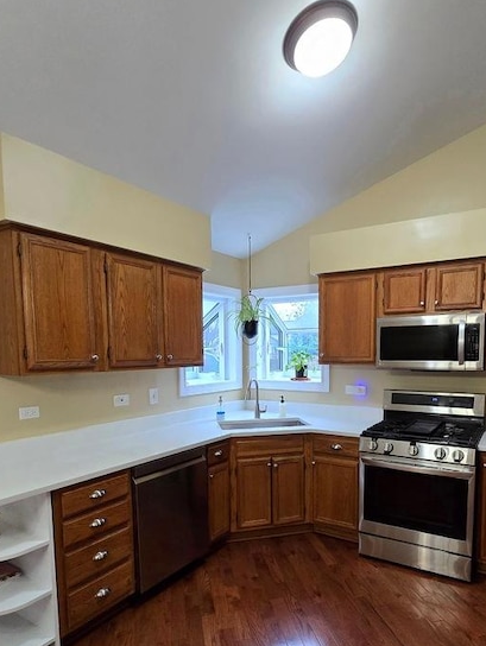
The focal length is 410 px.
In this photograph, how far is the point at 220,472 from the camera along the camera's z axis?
3.02 metres

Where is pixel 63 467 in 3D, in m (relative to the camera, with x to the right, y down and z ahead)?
(-1.00, 0.83, 2.31)

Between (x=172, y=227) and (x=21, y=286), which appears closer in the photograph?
(x=21, y=286)

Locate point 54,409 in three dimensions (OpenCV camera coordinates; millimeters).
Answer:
(-1188, 573, 2662)

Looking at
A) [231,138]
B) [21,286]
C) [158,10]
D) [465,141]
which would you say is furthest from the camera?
[465,141]

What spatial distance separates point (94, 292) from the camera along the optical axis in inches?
103

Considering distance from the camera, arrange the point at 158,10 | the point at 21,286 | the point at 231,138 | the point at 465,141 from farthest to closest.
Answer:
the point at 465,141, the point at 231,138, the point at 21,286, the point at 158,10

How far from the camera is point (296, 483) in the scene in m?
3.19

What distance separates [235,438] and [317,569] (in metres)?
1.13

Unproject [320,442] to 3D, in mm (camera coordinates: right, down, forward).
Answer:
(636, 988, 3181)

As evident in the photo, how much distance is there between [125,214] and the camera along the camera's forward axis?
285 centimetres

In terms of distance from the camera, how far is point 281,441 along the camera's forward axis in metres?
3.20

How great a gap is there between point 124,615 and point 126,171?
8.83ft

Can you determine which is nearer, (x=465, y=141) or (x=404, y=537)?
(x=404, y=537)

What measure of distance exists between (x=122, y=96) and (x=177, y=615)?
2805 mm

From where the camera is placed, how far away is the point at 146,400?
130 inches

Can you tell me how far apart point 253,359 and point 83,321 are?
6.96 feet

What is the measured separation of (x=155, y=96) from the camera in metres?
2.30

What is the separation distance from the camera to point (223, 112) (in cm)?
249

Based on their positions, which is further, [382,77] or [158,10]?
[382,77]

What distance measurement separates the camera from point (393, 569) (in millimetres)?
2610

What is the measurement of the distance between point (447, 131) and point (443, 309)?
128 centimetres

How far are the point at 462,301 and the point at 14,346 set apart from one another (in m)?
2.84
